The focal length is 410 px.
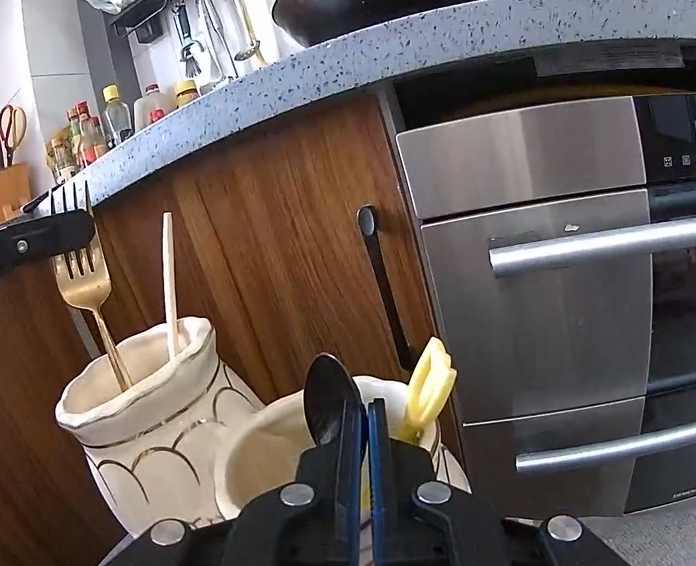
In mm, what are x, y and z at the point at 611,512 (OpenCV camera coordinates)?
(340, 288, 388)

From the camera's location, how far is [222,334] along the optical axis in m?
0.43

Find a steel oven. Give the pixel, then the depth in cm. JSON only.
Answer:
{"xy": [667, 290], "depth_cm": 28.8}

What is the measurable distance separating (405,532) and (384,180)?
291 mm

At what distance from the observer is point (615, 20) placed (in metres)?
0.20

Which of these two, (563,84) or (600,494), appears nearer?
(563,84)

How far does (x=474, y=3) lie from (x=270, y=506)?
0.31 metres

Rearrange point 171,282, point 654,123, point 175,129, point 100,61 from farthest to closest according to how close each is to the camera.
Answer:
point 100,61, point 175,129, point 654,123, point 171,282

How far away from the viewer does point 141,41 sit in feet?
2.84

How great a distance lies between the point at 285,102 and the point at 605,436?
1.456 feet

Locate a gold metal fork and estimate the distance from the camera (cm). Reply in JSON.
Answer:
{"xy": [88, 290], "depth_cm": 16.4}

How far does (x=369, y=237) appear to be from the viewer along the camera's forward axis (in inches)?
12.96

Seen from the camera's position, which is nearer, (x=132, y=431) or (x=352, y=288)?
(x=132, y=431)

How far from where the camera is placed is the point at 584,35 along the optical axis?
0.22 m

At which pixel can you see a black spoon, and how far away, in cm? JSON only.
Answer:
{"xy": [329, 404], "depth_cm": 12.5}

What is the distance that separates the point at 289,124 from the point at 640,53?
1.224 ft

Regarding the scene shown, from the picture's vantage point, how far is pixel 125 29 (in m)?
0.84

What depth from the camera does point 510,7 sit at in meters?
0.23

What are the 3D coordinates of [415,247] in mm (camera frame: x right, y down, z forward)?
(57, -30, 345)

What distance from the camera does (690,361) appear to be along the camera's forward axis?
0.988ft
